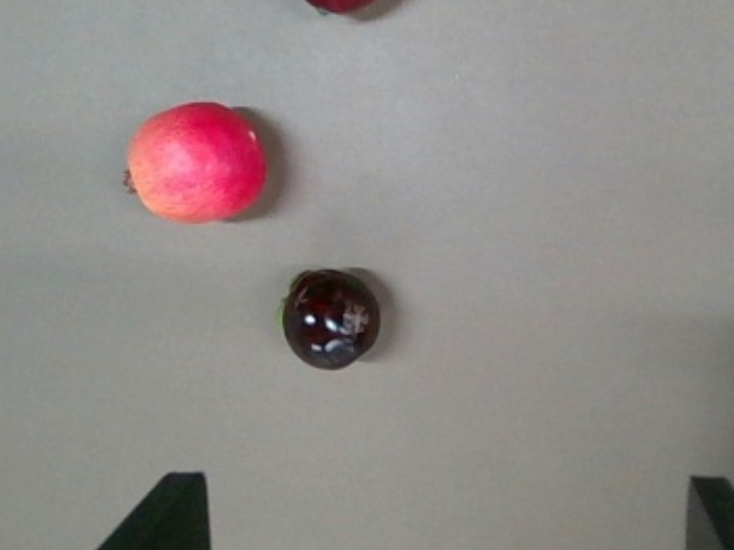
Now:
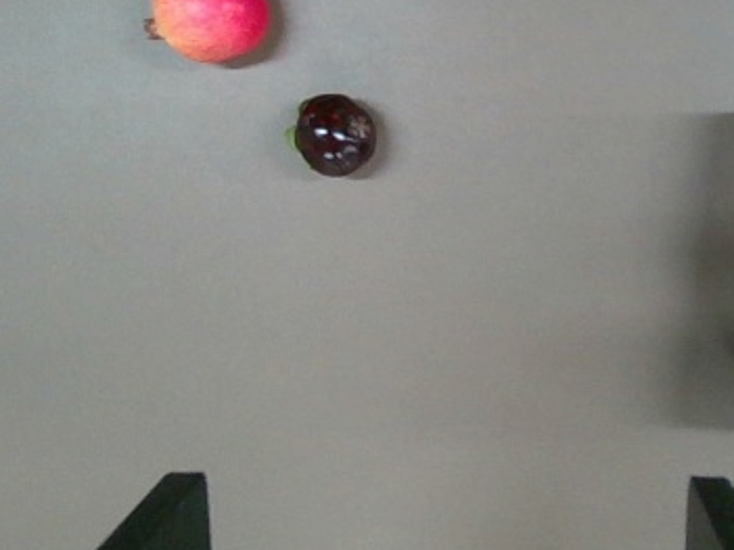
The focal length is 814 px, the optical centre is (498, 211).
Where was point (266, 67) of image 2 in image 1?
[265, 225]
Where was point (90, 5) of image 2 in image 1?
[81, 138]
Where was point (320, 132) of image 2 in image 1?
[309, 320]
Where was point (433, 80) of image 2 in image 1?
[455, 255]
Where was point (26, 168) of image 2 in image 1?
[5, 310]
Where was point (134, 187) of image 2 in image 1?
[116, 343]
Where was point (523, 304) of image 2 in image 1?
[545, 527]
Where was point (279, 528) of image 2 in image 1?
out of view
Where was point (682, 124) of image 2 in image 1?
out of view
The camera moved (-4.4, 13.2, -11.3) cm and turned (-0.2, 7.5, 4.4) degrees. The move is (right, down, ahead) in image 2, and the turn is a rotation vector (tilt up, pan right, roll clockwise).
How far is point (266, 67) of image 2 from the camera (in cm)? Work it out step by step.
Match in image 1: (265, 225)
Lens distortion: small
Without the rotation = (265, 225) rotated by (0.2, -7.5, -4.4) degrees = (146, 246)
Shift in y = 246 - 67 = 179 px
Pixels from centre = 246 - 211 = 35 px
Depth = (focal length * move down - pixels from centre * move ahead) / shift = (814 * 13.2 - 35 * (-11.3)) / 179 = (10744.8 - (-395.5)) / 179 = 11140.3 / 179 = 62.2 cm
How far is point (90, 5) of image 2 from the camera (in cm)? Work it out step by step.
Match in image 1: (81, 138)
Lens distortion: small
Without the rotation = (81, 138) rotated by (0.2, -7.5, -4.4) degrees = (-69, 168)
Shift in y = 168 - 5 = 163 px
Pixels from centre = 168 - 211 = -43 px
Depth = (focal length * move down - pixels from centre * move ahead) / shift = (814 * 13.2 - (-43) * (-11.3)) / 163 = (10744.8 - 485.9) / 163 = 10258.9 / 163 = 62.9 cm
